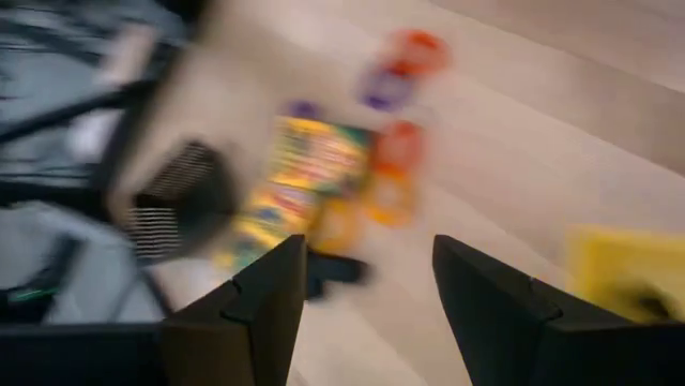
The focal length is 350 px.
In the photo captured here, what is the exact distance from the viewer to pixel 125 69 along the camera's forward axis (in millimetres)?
600

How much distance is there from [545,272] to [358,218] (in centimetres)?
16.4

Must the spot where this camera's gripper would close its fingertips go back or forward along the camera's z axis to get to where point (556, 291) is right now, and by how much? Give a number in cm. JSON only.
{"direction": "back", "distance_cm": 4.0}

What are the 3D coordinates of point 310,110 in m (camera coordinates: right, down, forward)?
(-0.033, -0.089, 0.390)

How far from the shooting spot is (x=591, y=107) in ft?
0.856

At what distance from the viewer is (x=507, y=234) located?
0.910 feet

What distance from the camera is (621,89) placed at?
253mm

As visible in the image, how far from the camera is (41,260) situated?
0.619 metres

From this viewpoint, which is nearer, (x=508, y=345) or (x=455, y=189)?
(x=508, y=345)

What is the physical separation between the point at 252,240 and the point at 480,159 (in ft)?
0.827

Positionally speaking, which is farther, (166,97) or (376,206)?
(166,97)

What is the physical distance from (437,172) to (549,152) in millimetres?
88

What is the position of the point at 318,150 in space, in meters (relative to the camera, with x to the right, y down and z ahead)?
(-0.023, -0.041, 0.356)

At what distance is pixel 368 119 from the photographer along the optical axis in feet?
1.165

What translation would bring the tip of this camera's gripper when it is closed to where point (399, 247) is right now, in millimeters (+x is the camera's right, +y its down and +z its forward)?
(43, 33, 211)

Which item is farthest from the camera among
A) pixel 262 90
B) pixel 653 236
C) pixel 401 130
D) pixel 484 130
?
pixel 262 90

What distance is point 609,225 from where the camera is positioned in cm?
24.6

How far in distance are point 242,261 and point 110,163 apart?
34.4 cm

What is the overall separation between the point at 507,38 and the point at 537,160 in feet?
0.363

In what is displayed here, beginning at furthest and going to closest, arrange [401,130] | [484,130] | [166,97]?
1. [166,97]
2. [401,130]
3. [484,130]

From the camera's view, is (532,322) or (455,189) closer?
(532,322)

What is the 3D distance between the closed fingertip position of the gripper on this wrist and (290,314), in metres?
0.035

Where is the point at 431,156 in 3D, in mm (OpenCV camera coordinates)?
(83, -32, 317)

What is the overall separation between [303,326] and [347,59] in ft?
0.943

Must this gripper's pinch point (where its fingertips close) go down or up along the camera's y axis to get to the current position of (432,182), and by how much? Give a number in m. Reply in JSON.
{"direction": "up", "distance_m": 0.026}

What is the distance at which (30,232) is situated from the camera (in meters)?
0.615

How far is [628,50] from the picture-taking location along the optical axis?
254 millimetres
